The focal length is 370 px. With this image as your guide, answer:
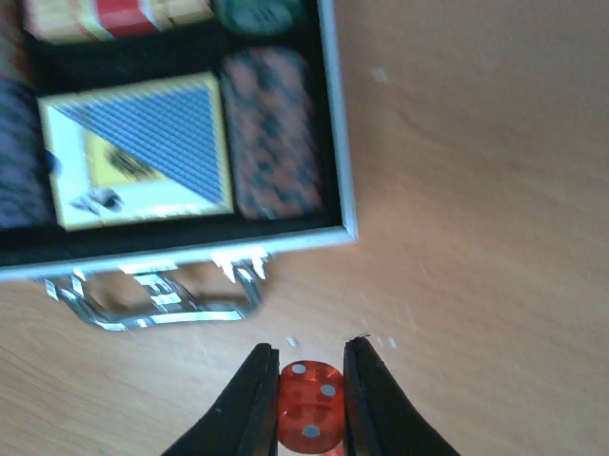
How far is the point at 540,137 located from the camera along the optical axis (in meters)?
0.191

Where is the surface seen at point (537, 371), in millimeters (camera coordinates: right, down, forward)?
(126, 79, 200)

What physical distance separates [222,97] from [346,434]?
0.154 m

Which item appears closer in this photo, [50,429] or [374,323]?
[374,323]

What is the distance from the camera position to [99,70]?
0.199 meters

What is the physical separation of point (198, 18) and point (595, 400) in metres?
0.286

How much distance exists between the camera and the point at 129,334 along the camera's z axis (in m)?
0.218

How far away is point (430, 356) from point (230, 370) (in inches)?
4.46

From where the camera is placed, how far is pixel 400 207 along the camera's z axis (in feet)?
0.655

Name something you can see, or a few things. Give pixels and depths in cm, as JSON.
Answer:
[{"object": "single red die", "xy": [310, 409], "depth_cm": 8.4}]

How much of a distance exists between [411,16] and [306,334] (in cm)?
17.9

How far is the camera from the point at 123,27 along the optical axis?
18.3 cm

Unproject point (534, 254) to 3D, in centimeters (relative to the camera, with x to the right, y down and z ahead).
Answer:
(12.1, 1.4, 19.6)

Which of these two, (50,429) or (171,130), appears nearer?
(171,130)

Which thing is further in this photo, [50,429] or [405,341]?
[50,429]

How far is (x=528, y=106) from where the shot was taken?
19.0 centimetres

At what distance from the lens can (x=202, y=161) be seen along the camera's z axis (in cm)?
18.0

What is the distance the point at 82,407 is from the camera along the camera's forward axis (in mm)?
224
